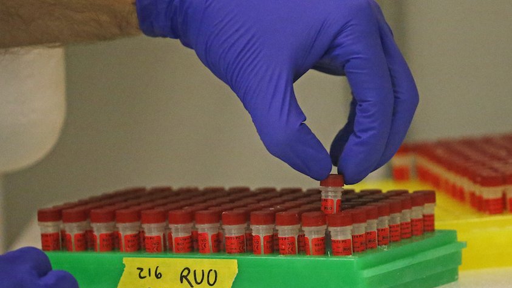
Depth reading at the green plastic rack seen at column 296, row 274? Don't use digits. fifty-seven centimetres
Tell me the distance between the camera and the yellow tape label seen at column 176, row 280. Don't use digits. fifty-eight centimetres
What's the distance from my viewpoint to the rack of vials seen at column 252, row 246? Don't use digits. fifty-nine centimetres
